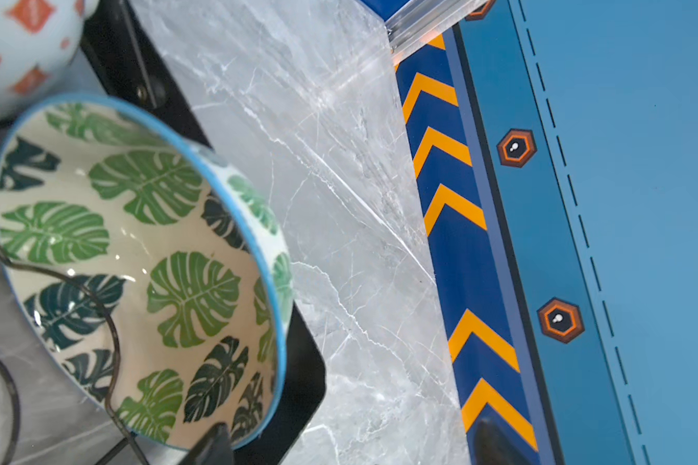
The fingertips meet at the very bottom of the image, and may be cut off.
Along the gripper's own axes, the leaf bowl at <140, 272> is offset from the fingertips by 10 centimeters to the left, 0 centimeters up and 8 centimeters forward.
The gap from the gripper tips to the dish rack at <303, 370> is around 9 centimeters.
